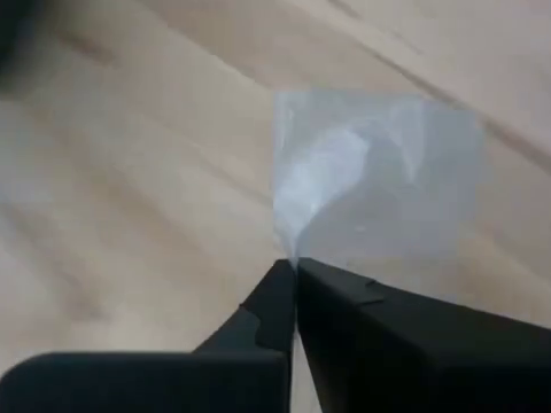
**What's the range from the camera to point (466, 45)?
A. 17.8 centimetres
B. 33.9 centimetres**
A

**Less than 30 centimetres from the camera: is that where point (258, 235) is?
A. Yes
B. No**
A

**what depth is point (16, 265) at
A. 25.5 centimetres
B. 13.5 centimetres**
A

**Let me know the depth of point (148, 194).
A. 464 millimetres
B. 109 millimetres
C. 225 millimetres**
C

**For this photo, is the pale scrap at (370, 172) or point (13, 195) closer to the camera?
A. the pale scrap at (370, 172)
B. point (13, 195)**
A

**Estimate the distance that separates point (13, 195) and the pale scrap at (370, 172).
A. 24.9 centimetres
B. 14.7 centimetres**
A

